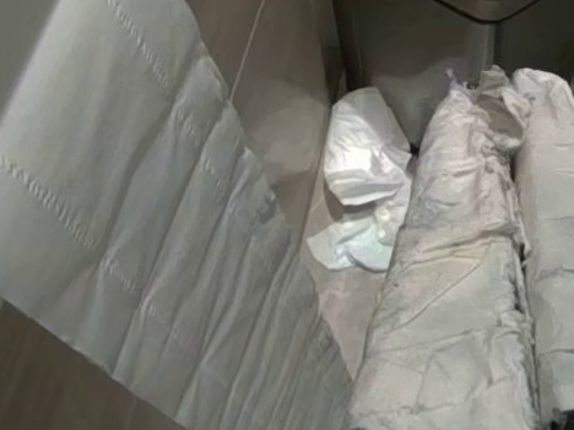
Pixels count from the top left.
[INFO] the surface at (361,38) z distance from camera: 78.6 centimeters
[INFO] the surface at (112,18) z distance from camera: 21.0 centimeters
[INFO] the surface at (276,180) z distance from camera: 75.5 centimeters
